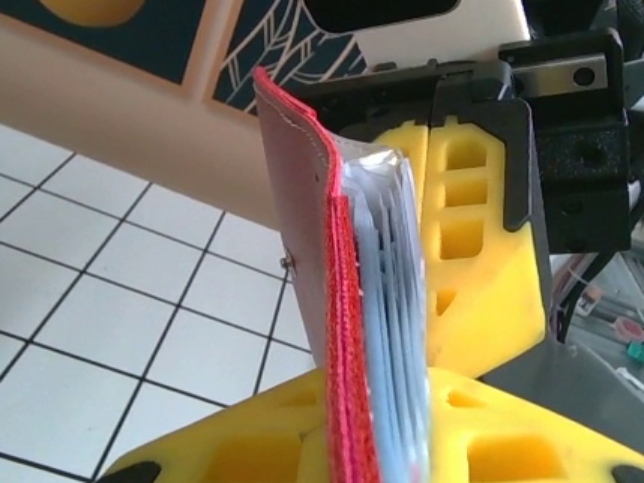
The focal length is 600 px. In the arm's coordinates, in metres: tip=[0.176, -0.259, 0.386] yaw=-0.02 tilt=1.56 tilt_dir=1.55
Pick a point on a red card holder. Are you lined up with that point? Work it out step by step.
Red card holder: at (338, 317)
Where the gripper would land if it went straight down: (376, 400)
Gap right in the image ≈ -0.013 m
Gap up in the image ≈ -0.007 m (measured in the arm's xy plane; from this camera angle, the point appears above the landing spot)
Image right, in the arm's axes = (cos(yaw), sin(yaw)) = (cos(-0.02), sin(-0.02)) = (1.000, -0.020)
Image up, in the arm's axes = (-sin(yaw), cos(yaw)) = (0.020, 1.000)
Move = gap right * image right + gap up * image up = -0.013 * (1.000, -0.020) + (-0.007) * (0.020, 1.000) = (-0.013, -0.007) m
Target = tip + move = (0.176, -0.259) + (-0.013, -0.007) = (0.163, -0.266) m
Length of the move = sqrt((-0.013)^2 + (-0.007)^2) = 0.015 m
Lined up (within 0.02 m)? 0.015 < 0.02, so yes
